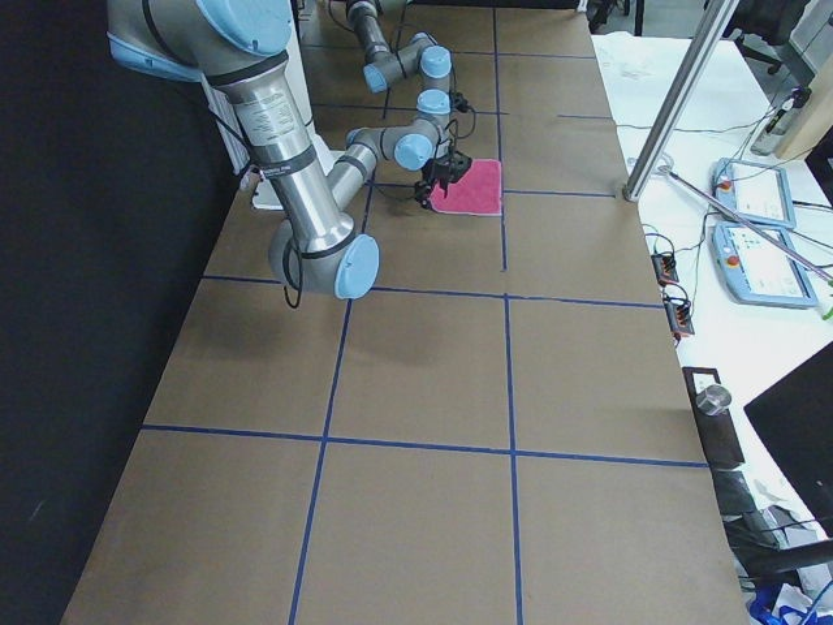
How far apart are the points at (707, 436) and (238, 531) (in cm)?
100.2
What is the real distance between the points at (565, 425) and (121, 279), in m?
1.03
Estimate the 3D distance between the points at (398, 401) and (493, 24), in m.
1.78
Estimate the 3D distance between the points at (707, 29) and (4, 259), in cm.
140.6
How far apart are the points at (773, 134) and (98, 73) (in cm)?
201.6
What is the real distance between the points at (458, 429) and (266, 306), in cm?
57.5
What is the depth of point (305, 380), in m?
1.10
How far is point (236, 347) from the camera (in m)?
1.15
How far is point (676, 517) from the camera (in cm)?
93.0
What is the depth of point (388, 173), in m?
1.51
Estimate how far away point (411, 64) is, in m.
1.32
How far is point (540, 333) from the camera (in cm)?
117.6
